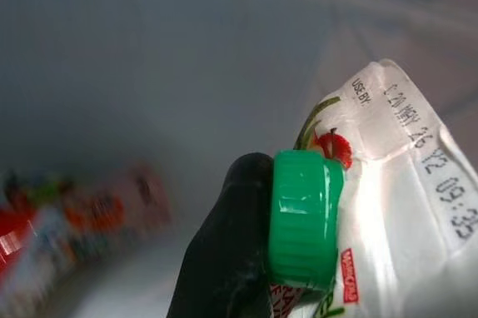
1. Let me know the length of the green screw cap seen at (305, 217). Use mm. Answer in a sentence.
In the real world, the longest dimension of the green screw cap seen at (305, 217) is about 27 mm.
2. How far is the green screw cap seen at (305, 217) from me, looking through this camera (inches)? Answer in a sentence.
From the lens, the green screw cap seen at (305, 217) is about 2.5 in away.
